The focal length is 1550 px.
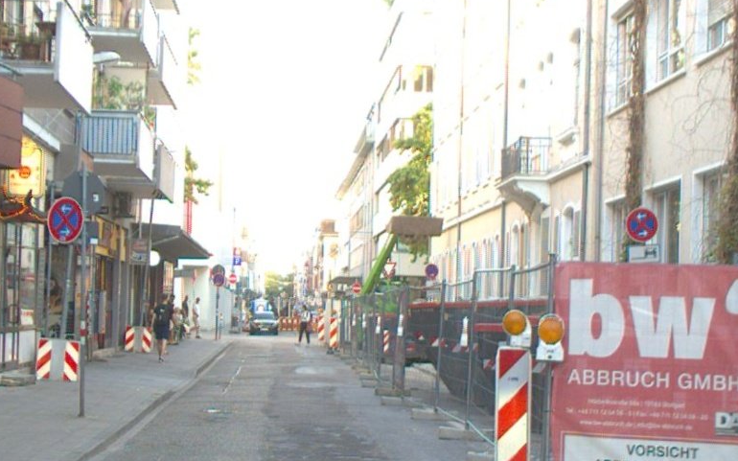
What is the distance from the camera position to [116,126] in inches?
1383

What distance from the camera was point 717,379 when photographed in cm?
1228

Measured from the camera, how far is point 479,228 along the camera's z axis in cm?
5486

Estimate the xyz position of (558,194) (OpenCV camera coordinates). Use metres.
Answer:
(4.75, -0.85, 39.22)

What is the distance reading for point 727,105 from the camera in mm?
25288

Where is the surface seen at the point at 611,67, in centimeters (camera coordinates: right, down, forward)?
(529, -340, 3437)

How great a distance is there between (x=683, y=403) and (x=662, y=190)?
1755 centimetres

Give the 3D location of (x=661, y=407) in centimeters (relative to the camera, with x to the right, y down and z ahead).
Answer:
(233, 135, 1239)

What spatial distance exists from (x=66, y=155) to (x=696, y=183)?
42.4ft

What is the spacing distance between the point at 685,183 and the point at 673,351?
15.8 m

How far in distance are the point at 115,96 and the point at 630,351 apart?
80.2 feet

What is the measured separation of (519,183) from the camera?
131 feet

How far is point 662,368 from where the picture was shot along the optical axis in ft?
40.7

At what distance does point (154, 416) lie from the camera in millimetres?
23573

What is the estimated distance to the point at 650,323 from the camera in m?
12.4

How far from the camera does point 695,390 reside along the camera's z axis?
12330 mm

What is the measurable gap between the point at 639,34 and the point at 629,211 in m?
3.40

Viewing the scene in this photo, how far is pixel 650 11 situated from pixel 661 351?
763 inches
